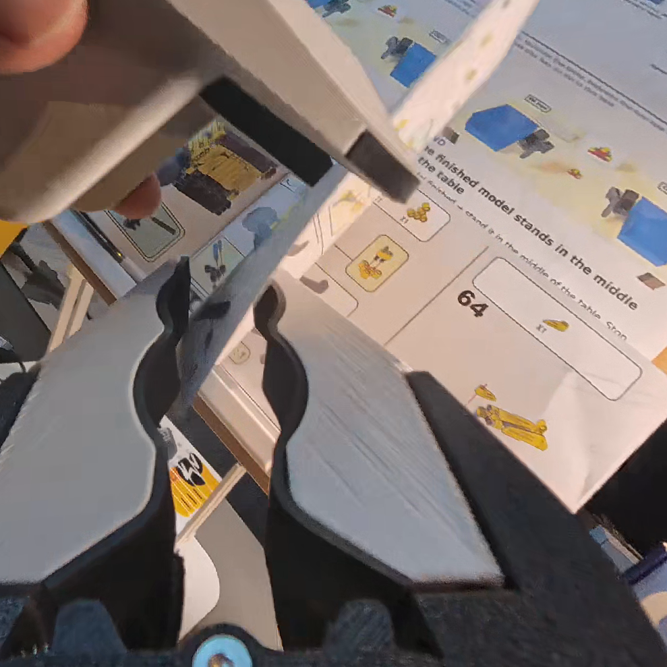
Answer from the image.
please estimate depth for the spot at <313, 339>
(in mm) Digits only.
104

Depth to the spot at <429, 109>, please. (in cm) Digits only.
15.1

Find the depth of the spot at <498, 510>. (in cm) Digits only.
7.7

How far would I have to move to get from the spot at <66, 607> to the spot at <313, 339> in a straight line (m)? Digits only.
0.061

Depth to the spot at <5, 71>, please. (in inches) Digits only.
2.8

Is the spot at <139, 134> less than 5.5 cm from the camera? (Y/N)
N

